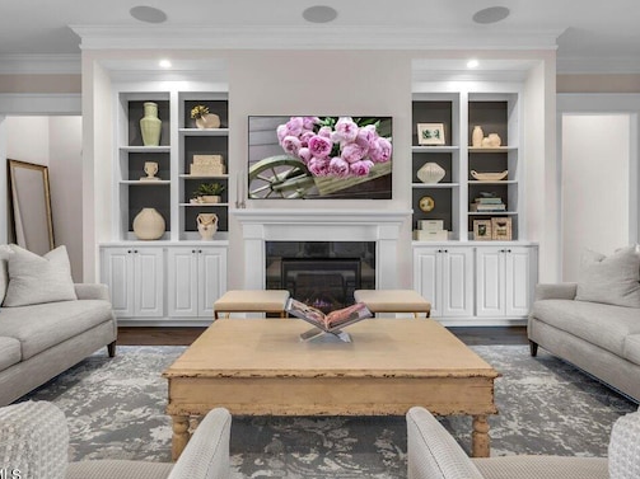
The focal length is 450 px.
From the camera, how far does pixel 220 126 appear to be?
16.2 ft

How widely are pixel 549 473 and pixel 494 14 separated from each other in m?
3.82

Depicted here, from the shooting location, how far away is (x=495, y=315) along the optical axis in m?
4.52

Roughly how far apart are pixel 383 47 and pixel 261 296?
261 cm

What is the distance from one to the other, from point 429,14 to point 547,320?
271 centimetres

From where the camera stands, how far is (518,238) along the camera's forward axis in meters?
4.81

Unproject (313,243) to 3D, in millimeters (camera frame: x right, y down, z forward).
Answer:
(-64, 34, 4385)

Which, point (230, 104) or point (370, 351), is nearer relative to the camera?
point (370, 351)

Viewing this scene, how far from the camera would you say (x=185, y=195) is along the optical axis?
499 cm

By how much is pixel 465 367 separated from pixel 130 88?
4356mm

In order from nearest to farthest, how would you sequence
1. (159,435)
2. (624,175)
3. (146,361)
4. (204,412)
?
(204,412), (159,435), (146,361), (624,175)

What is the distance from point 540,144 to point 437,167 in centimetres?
100

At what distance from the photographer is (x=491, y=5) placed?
12.2 ft

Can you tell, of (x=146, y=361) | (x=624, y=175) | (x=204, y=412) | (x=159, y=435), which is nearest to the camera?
(x=204, y=412)

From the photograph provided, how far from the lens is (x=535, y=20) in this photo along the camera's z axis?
4.02m

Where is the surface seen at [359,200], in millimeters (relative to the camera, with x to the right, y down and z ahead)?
(379, -384, 4372)

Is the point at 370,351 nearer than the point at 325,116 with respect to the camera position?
Yes

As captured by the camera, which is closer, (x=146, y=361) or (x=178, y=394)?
(x=178, y=394)

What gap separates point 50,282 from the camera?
3.18 meters

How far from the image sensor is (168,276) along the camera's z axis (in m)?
4.48

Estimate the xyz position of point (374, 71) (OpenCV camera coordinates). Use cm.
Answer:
(52, -161, 430)

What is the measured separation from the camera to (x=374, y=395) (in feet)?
6.12

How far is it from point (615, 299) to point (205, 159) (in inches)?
151
